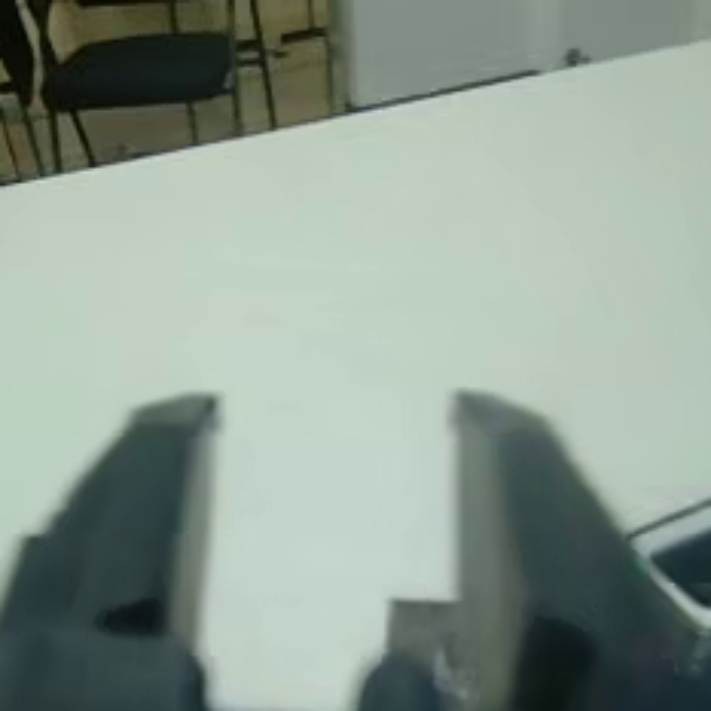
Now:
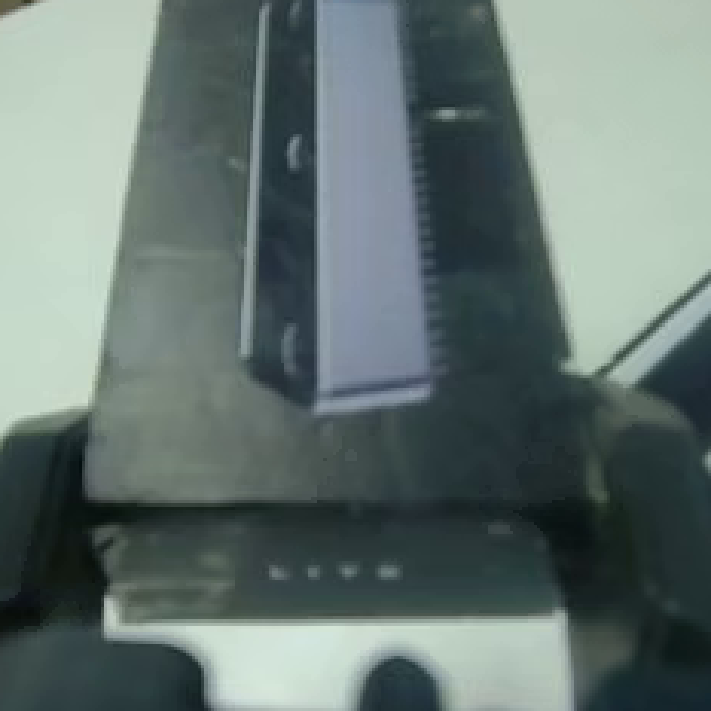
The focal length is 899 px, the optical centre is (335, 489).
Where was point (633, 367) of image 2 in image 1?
out of view
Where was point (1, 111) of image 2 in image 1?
[280, 198]
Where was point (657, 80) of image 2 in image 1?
out of view
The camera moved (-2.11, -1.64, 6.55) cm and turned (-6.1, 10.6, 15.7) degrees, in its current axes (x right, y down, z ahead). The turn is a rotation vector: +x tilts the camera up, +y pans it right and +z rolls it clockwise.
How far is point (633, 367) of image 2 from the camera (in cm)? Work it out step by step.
Match in image 1: out of view, so can't triangulate
Estimated depth ~ 25.4 cm
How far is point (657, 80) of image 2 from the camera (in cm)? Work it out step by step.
Match in image 1: out of view, so can't triangulate
Estimated depth ~ 40.7 cm
